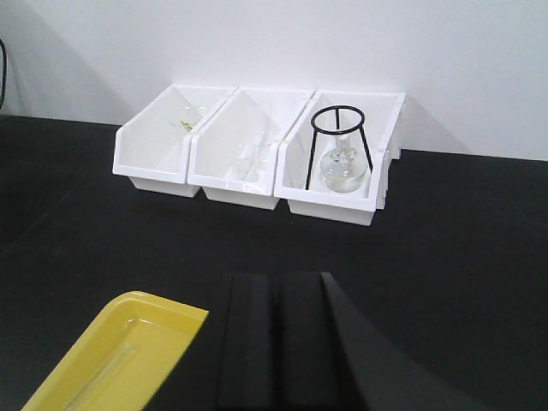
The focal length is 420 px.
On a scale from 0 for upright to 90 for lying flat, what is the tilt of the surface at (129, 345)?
about 90°
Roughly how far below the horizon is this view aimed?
about 40°
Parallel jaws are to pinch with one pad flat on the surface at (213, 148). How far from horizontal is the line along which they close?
about 6°
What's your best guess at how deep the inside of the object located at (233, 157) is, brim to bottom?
about 105 millimetres
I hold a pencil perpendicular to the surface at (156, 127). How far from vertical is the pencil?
about 83°
